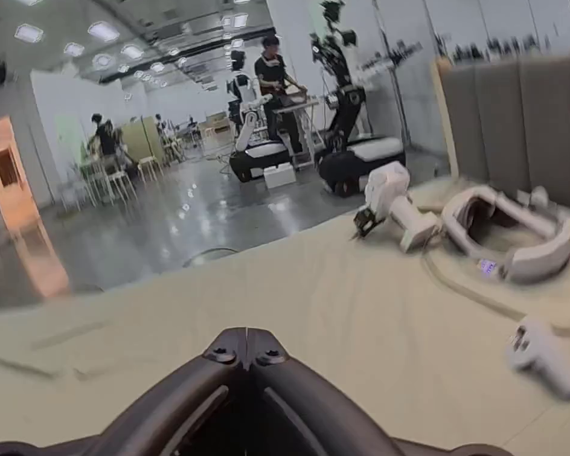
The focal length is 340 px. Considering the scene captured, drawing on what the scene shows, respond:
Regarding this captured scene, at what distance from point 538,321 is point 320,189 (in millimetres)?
2602

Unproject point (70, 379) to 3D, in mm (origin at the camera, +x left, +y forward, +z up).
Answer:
(417, 561, -321)

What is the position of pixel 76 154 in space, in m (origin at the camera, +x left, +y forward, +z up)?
(3.915, 5.551, 1.298)

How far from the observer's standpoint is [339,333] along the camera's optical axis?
0.55m

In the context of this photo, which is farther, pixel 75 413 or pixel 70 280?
pixel 70 280

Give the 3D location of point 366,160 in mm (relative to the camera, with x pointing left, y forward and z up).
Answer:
(-611, 2480, 487)

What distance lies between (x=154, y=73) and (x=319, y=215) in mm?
5346

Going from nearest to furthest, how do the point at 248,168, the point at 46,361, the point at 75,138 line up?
the point at 46,361
the point at 248,168
the point at 75,138

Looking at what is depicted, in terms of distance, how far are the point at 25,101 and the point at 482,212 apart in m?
7.26

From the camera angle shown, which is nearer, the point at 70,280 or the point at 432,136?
the point at 70,280

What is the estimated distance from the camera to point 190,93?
6.22 meters

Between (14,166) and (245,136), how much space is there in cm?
484.8

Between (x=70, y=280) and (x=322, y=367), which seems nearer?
(x=322, y=367)

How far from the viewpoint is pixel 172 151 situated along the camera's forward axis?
5941mm

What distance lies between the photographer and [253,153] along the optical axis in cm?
384.5

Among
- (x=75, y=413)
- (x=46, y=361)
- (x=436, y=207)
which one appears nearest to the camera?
(x=75, y=413)

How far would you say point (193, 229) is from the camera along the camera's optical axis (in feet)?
9.43

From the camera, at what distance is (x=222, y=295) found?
76.9cm

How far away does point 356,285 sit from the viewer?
65.8 cm

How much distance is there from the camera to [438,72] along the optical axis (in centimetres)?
88.7

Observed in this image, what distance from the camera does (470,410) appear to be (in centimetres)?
33.6

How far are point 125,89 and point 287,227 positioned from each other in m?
5.34

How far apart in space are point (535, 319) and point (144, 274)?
2.29m
